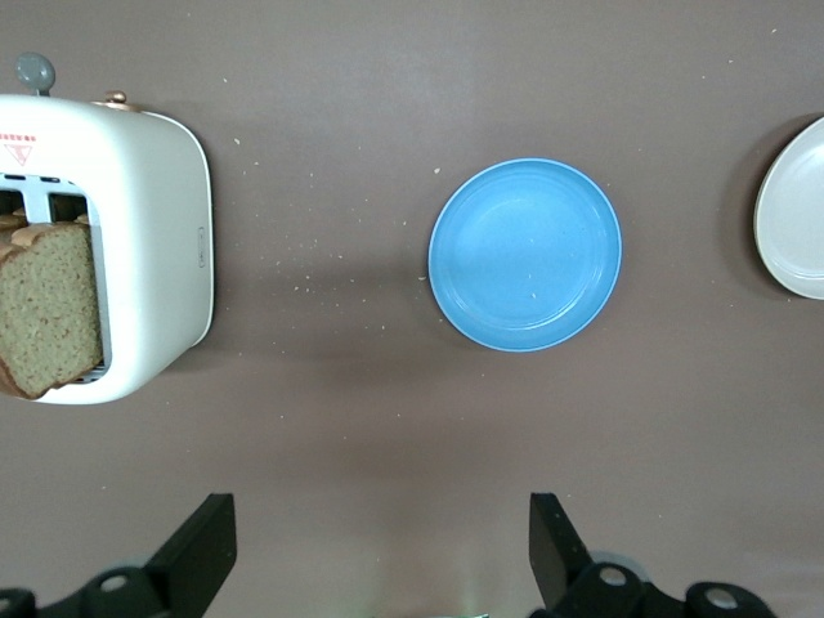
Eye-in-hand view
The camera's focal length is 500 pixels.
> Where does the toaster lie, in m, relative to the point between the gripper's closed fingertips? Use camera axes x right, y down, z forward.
-0.195, -0.166, 0.170
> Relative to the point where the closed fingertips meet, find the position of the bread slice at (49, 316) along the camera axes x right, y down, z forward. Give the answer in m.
-0.233, -0.061, 0.163
